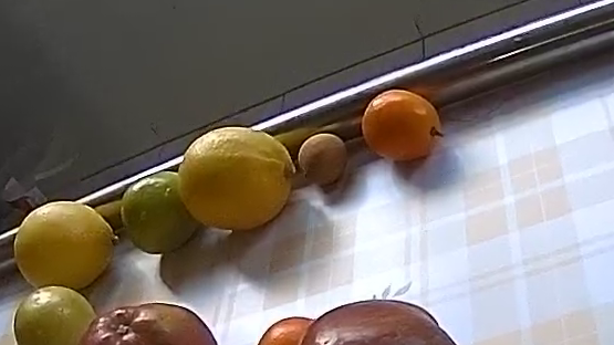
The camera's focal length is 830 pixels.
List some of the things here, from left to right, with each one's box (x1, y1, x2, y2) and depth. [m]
yellow lemon: [13, 201, 115, 291]; 0.460 m
green lime: [122, 171, 199, 254]; 0.453 m
yellow lemon: [178, 127, 293, 230]; 0.422 m
small brown round fruit: [298, 133, 347, 188]; 0.439 m
orange fruit: [362, 90, 441, 161]; 0.416 m

